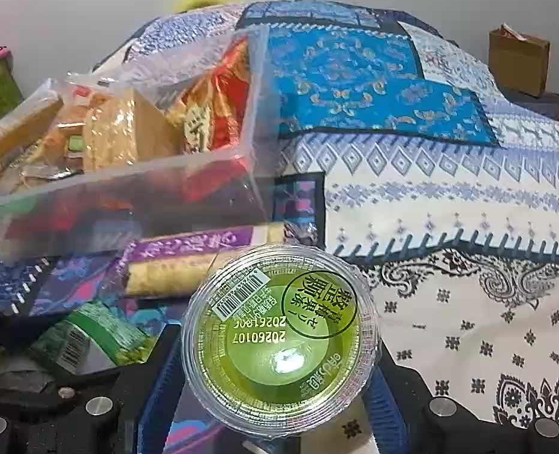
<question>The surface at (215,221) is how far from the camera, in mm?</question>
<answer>212</answer>
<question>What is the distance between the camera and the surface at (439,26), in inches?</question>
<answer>45.2</answer>
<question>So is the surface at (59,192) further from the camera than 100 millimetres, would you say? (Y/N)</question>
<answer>Y.</answer>
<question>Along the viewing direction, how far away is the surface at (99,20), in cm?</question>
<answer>119.8</answer>
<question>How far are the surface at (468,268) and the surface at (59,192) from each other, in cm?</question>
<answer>23.4</answer>
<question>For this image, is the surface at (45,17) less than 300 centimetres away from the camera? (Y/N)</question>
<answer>Y.</answer>
